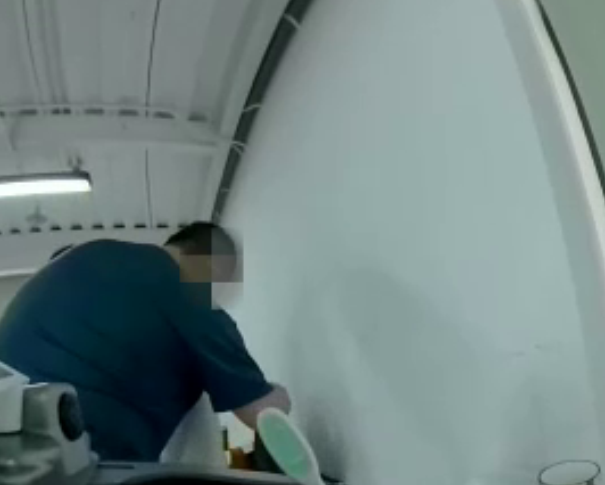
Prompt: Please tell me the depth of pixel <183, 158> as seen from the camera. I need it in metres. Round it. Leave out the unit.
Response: 3.33

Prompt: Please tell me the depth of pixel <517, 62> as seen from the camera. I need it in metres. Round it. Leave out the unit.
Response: 0.49

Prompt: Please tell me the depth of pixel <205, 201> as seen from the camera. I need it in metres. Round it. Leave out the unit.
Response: 3.71

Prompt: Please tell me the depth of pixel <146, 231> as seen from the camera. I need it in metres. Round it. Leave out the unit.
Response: 4.43

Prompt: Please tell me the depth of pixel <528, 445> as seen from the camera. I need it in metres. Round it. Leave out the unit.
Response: 0.37

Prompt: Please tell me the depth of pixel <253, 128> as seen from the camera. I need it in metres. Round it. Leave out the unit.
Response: 2.55

